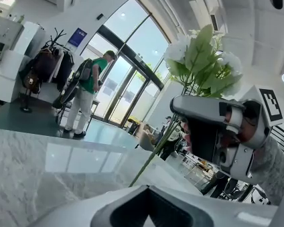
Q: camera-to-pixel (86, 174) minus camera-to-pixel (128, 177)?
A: -11 centimeters
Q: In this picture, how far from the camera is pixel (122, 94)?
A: 387 centimeters
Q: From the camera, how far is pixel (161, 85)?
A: 475 centimeters
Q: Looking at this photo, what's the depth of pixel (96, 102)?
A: 231 centimeters
